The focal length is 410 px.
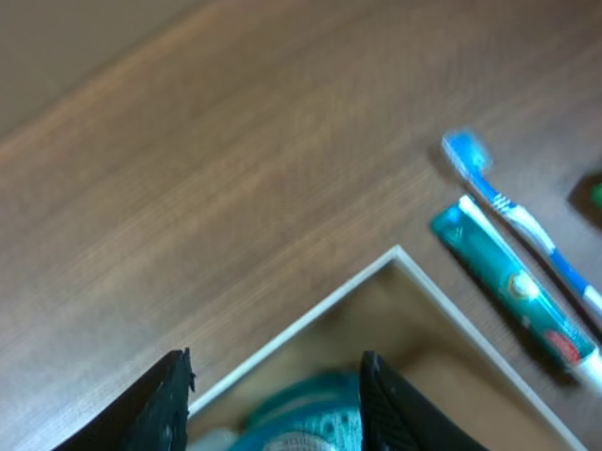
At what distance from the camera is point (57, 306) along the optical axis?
0.31 meters

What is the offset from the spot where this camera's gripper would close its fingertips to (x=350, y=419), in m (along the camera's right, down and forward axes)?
(0.034, 0.074, 0.133)

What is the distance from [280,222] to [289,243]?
1.8 cm

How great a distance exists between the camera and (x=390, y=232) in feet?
1.00

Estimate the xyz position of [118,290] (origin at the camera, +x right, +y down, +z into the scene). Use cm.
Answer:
(-14.2, 5.0, 30.7)

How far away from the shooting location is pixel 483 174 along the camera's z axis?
0.31m

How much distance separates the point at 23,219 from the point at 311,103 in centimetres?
26.1

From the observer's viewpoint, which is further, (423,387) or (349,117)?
(349,117)

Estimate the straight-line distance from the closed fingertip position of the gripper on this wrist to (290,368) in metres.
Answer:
0.20

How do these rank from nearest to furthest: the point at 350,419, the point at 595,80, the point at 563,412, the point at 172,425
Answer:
the point at 172,425
the point at 350,419
the point at 563,412
the point at 595,80

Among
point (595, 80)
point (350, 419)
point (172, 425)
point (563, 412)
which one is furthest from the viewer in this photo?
point (595, 80)

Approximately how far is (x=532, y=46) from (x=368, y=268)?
0.744 ft

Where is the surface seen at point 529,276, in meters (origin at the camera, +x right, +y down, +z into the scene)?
(0.149, 0.033, 0.274)

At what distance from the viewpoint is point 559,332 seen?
0.857ft

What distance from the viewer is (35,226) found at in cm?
32.5

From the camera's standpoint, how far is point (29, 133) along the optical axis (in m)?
0.35

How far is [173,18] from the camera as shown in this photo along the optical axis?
1.182 feet

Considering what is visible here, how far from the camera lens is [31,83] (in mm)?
320

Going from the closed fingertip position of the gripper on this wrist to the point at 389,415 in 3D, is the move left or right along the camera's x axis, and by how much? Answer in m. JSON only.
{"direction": "right", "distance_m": 0.022}

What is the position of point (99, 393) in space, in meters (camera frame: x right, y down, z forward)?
(-0.148, 0.124, 0.287)

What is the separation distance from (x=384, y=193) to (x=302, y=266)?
0.08 meters

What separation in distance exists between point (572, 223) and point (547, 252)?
36 mm

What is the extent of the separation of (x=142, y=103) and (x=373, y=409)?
13.37 inches

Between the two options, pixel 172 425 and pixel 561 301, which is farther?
pixel 561 301

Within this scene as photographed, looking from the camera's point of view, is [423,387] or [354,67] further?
[354,67]

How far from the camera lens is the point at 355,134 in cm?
32.7

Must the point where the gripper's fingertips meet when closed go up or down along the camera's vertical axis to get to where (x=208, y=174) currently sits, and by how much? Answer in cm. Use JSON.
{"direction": "up", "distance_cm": 7.5}
